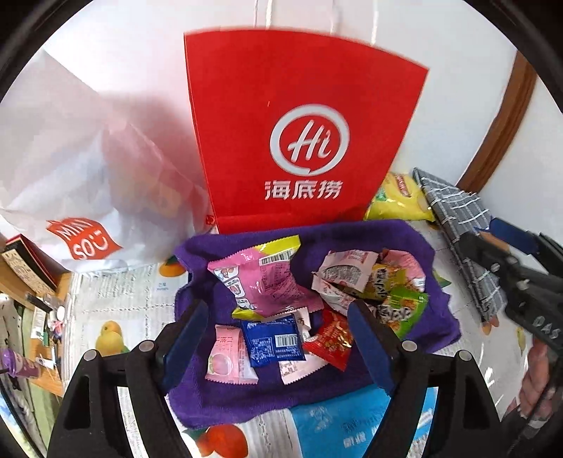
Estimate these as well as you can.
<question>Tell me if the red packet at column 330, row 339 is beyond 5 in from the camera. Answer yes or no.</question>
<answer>yes</answer>
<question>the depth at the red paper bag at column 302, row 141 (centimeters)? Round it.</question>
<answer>20 cm</answer>
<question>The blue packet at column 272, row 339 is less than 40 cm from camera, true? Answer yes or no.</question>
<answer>yes</answer>
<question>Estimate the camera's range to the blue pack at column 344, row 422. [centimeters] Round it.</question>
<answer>13 cm</answer>
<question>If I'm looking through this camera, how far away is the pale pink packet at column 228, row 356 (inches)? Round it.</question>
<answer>8 in</answer>
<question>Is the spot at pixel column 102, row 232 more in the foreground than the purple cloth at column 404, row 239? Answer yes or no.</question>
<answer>yes</answer>
